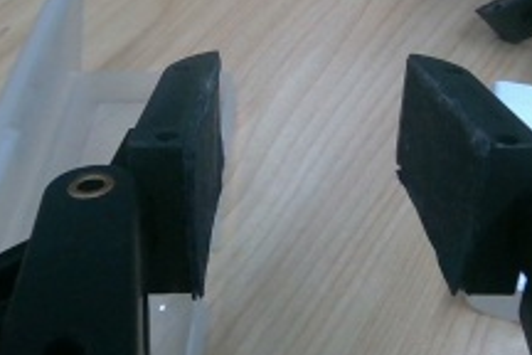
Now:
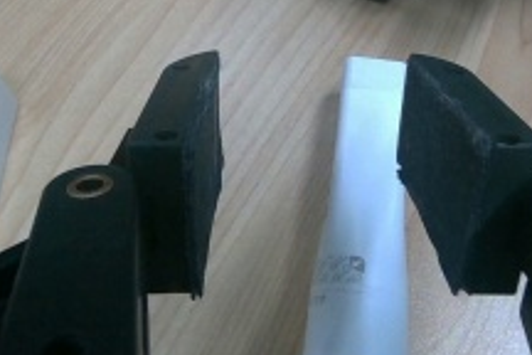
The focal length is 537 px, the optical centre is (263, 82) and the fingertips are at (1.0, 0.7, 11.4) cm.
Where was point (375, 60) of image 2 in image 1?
[516, 84]
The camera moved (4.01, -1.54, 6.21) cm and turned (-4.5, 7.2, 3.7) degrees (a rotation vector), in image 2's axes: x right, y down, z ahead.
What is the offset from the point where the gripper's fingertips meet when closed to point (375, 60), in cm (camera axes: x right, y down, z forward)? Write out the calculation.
In image 1: (516, 84)
Lens distortion: small
Corrected for the turn = (516, 84) rotated by (4.5, -7.2, -3.7) degrees = (437, 29)
Parallax in x = 437 - 375 = 62 px
Pixels from centre = 437 - 263 = 174 px
Depth = (focal length * move right - pixels from centre * move ahead) / parallax = (537 * 4.01 - 174 * 6.21) / 62 = (2153.37 - 1080.54) / 62 = 1072.83 / 62 = 17.3 cm
Right of the camera = (x - centre x) * depth / focal length = (375 - 263) * 17.3 / 537 = 3.6 cm
Down from the camera = (y - centre y) * depth / focal length = (60 - 82) * 17.3 / 537 = -0.7 cm
Offset = (right, down, depth) - fingertips = (3.6, -0.7, 17.3) - (1.0, 0.7, 11.4) = (2.6, -1.4, 5.9) cm
Is that point where the fingertips would close? no
